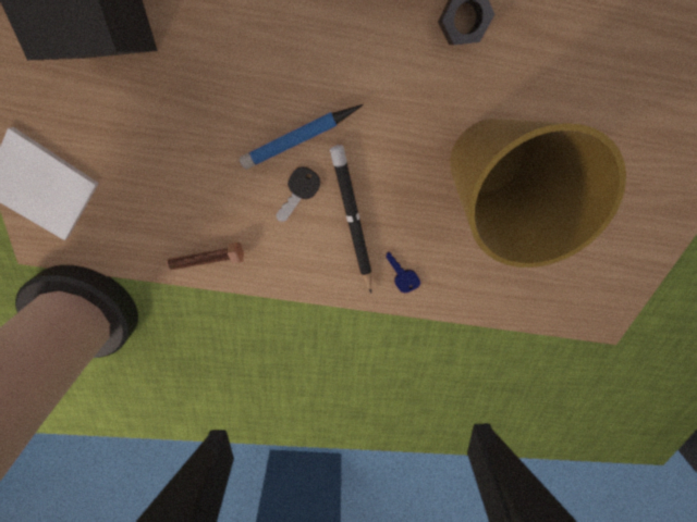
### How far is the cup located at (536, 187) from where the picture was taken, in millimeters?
241 mm

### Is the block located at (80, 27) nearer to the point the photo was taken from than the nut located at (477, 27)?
yes

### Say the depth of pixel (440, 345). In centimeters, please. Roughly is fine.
35 cm

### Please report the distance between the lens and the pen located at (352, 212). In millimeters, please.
271 mm

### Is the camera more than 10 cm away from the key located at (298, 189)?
yes

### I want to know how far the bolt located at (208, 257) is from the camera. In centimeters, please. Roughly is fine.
29 cm

